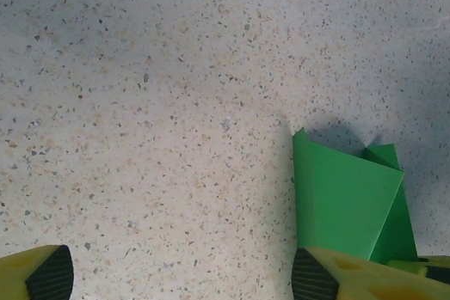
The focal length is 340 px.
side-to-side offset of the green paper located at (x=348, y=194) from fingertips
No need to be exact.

0.12 metres right

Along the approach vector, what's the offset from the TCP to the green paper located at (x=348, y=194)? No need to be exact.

0.13 metres

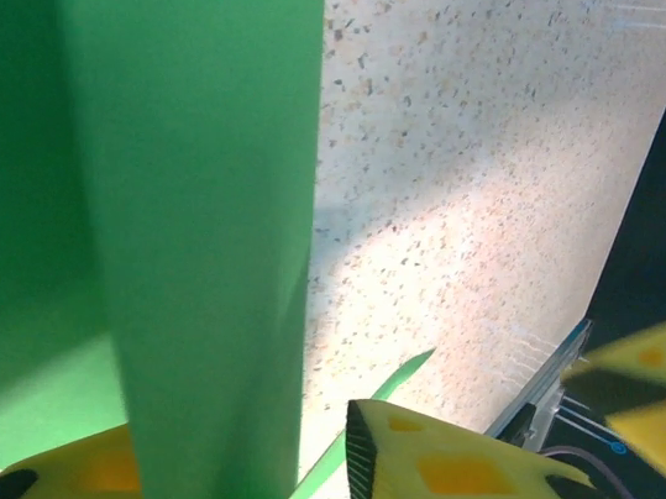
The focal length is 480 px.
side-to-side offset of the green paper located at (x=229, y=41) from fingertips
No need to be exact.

0.01 metres left

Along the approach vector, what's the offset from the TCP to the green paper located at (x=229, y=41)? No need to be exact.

0.02 metres

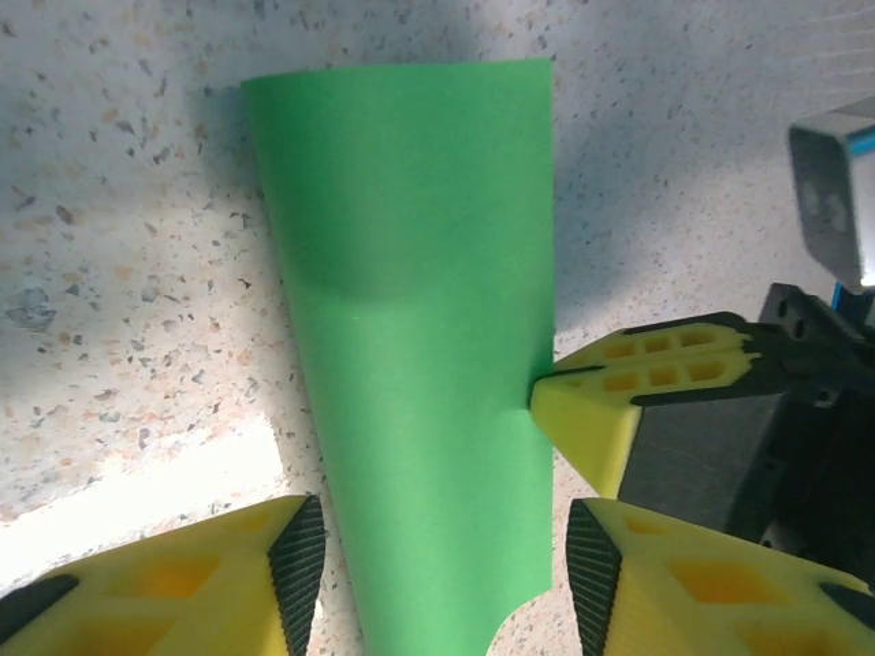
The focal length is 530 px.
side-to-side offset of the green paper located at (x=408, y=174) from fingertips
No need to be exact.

0.01 metres left

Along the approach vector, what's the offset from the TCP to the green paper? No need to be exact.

0.05 metres

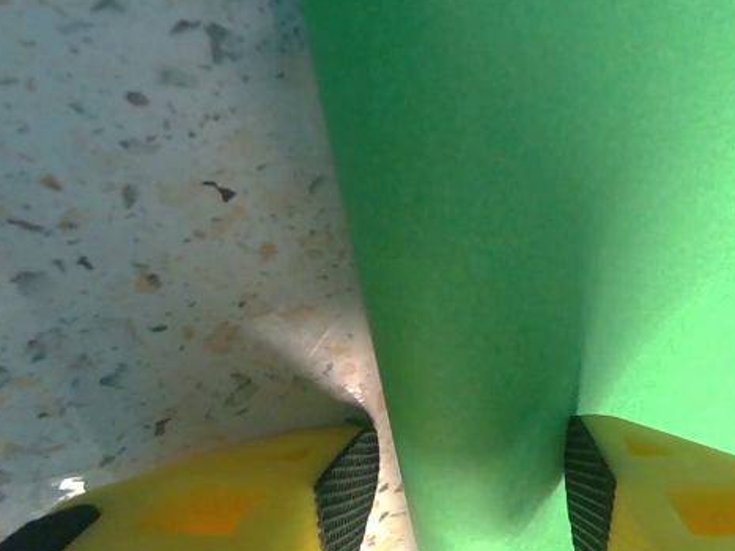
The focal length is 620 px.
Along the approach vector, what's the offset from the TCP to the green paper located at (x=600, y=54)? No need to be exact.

0.01 metres

